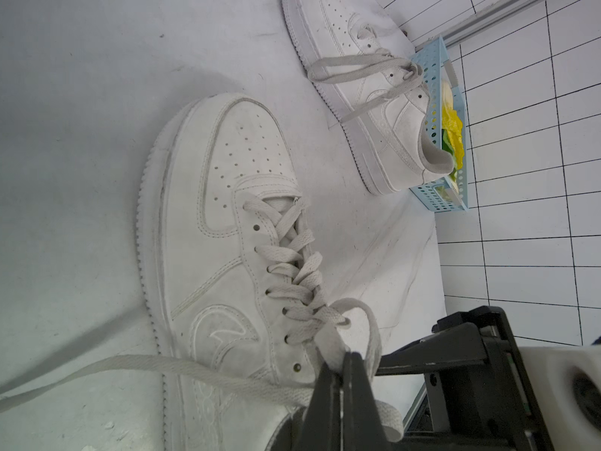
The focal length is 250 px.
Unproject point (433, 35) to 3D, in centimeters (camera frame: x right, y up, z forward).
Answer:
(30.9, 41.1, 55.4)

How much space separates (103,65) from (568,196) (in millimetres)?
723

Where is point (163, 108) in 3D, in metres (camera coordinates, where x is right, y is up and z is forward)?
(-0.095, 0.077, 0.190)

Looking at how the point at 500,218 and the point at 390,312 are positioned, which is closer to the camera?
the point at 390,312

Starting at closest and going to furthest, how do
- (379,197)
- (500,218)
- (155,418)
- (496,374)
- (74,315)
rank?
(496,374) → (74,315) → (155,418) → (379,197) → (500,218)

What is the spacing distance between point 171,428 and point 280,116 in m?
0.253

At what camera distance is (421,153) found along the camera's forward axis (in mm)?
303

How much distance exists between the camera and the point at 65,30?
0.519 ft

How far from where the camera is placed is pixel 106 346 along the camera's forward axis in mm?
160

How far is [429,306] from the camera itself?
1.806 ft

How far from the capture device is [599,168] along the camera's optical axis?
1.380 feet

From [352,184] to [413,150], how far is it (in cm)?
9.2

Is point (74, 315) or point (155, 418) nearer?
point (74, 315)

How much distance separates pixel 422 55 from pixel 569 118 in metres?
0.315

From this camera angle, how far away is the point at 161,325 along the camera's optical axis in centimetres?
16.1

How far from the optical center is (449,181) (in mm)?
414

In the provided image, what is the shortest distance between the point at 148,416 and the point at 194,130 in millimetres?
172

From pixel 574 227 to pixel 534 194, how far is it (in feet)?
0.304

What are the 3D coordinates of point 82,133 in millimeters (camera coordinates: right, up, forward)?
(-123, 49, 159)

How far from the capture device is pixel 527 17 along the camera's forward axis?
48.1 centimetres

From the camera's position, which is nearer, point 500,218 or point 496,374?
point 496,374

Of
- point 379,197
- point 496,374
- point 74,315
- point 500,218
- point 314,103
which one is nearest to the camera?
point 496,374

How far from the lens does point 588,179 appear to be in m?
0.432

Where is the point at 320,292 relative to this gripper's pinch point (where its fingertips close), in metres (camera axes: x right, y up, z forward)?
(0.002, 0.014, 0.052)

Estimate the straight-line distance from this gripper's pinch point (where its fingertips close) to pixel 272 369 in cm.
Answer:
4.4

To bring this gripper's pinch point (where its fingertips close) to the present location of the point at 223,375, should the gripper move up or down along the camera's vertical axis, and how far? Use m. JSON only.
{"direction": "down", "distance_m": 0.019}

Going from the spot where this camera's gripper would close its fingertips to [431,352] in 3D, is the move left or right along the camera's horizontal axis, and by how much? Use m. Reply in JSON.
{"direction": "right", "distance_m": 0.066}
